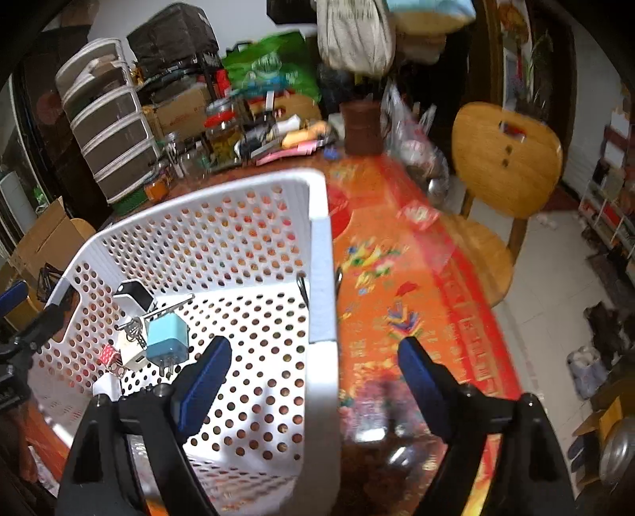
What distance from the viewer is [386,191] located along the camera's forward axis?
378 millimetres

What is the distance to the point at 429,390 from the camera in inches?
3.12

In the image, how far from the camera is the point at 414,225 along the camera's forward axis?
1.011 ft

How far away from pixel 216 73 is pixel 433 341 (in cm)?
136.7

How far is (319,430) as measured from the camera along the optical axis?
0.063 metres

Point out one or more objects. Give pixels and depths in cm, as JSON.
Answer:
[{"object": "wooden chair", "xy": [504, 167], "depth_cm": 57.5}]

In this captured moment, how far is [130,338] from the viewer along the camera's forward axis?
21.5 cm

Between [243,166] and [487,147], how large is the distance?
0.788m

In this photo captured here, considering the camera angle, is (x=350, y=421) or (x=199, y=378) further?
(x=350, y=421)

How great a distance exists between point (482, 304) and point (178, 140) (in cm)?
79.3

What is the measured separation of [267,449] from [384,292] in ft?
0.614

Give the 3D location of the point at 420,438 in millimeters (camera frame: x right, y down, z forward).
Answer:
(83, 131, 146)

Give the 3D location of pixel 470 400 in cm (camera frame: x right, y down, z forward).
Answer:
(5.4, 4.5, 6.3)

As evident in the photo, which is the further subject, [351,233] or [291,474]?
[351,233]

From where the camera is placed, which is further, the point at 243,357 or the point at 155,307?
the point at 155,307

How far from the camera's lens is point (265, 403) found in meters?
0.177

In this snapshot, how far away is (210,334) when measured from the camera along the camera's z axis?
23.4cm

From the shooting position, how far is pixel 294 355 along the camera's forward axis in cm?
20.5
